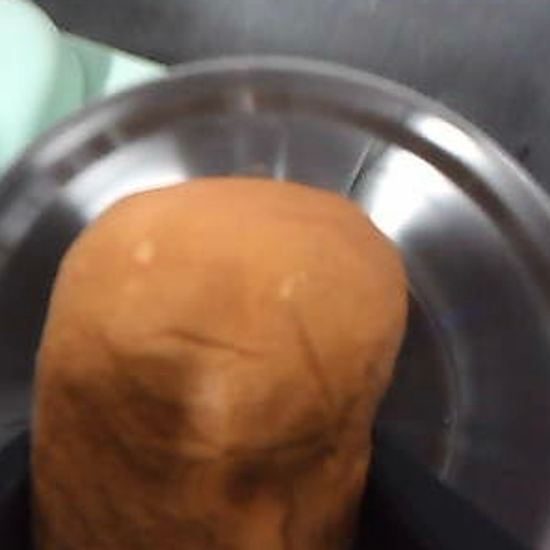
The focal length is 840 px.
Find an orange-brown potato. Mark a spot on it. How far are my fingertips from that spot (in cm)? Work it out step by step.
Where the fingertips would meet: pixel (196, 454), depth ≈ 12.3 cm
Orange-brown potato: pixel (225, 320), depth ≈ 9.7 cm
Forward = object depth − fingertip depth = 9.7 − 12.3 = -2.6 cm
Right of the fingertips ≈ 0.3 cm
Down from the fingertips ≈ -2.2 cm
Straight-line distance = √(forward² + right² + down²) = √((-2.6)² + 0.3² + (-2.2)²) = 3.4 cm
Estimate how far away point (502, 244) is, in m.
0.176
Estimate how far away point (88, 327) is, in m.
0.103
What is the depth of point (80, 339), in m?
0.104
